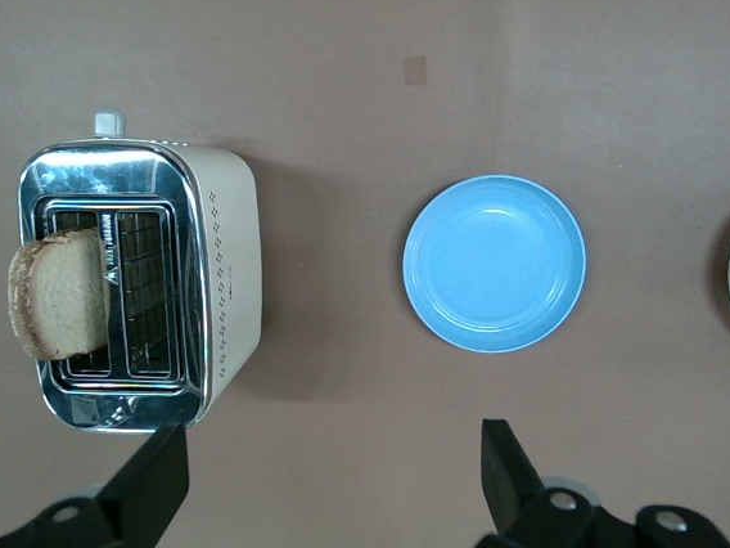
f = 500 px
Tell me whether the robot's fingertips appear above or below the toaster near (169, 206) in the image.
below

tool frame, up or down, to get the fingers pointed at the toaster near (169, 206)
up

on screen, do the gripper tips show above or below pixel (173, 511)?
above

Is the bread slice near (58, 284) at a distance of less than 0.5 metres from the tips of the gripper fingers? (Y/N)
Y

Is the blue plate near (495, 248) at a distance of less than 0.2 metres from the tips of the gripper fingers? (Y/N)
N

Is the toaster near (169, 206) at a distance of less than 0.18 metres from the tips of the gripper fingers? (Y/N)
N

